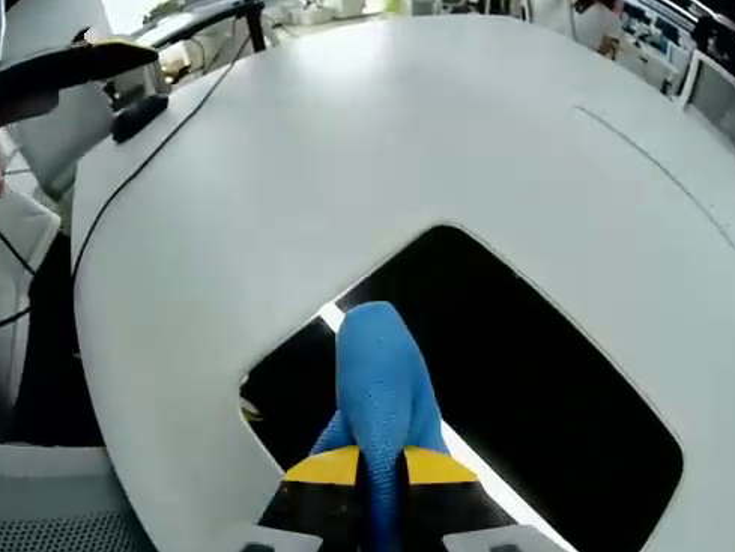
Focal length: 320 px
Between the cleaning cloth at 382,391 and the spot at 365,146, the one that comes first in depth is the cleaning cloth at 382,391.
From the cleaning cloth at 382,391 to the spot at 475,510 it is 60 mm.
The actual distance between the spot at 365,146 and the spot at 547,277 is close to 165 mm.
In this photo, of the spot at 155,133 and the spot at 149,300, the more distant one is the spot at 155,133.
The spot at 475,510 has a depth from the camera of 59 mm.
In camera coordinates, the spot at 547,277 has a depth of 169 mm.
The spot at 621,279 and the spot at 220,115 are 412 mm apart.
The depth of the spot at 621,279 is 167 mm.
